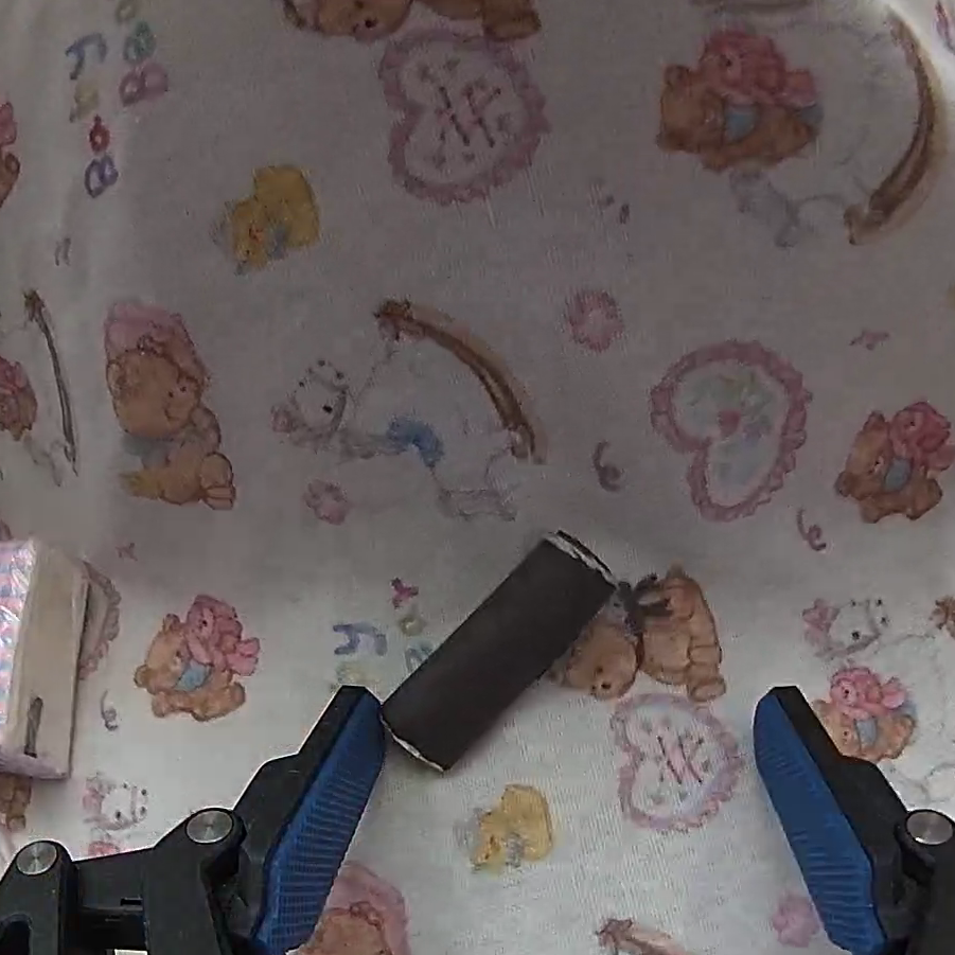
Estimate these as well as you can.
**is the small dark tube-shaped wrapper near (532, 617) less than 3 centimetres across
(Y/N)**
Y

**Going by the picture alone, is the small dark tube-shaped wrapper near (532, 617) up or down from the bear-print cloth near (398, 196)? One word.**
down

